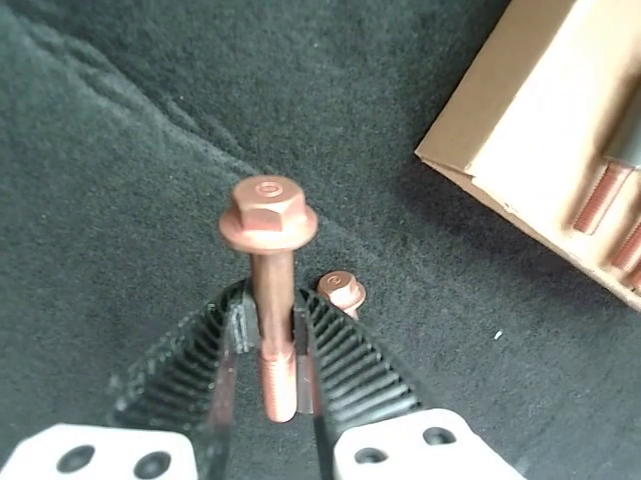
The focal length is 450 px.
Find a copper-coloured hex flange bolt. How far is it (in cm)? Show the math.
Pixel: (339, 285)
Endpoints: (323, 276), (362, 302)
Size in pixels = √((362 − 323)² + (302 − 276)²) = 47 px
Real size ≈ 1.7 cm
Depth = focal length × real size ÷ size in pixels = 450 × 1.7 ÷ 47 = 16.3 cm
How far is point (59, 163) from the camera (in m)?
0.15
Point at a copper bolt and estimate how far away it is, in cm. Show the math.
Pixel: (617, 172)
Endpoints: (580, 231), (622, 164)
Size in pixels = √((622 − 580)² + (231 − 164)²) = 79 px
Real size ≈ 2.6 cm
Depth = focal length × real size ÷ size in pixels = 450 × 2.6 ÷ 79 = 14.8 cm
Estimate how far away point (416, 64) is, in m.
0.15
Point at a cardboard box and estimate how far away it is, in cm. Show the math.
Pixel: (519, 135)
Endpoints: (418, 155), (599, 155)
Size in pixels = 599 − 418 = 181 px
Real size ≈ 6.1 cm
Depth = focal length × real size ÷ size in pixels = 450 × 6.1 ÷ 181 = 15.2 cm
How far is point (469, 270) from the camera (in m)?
0.18
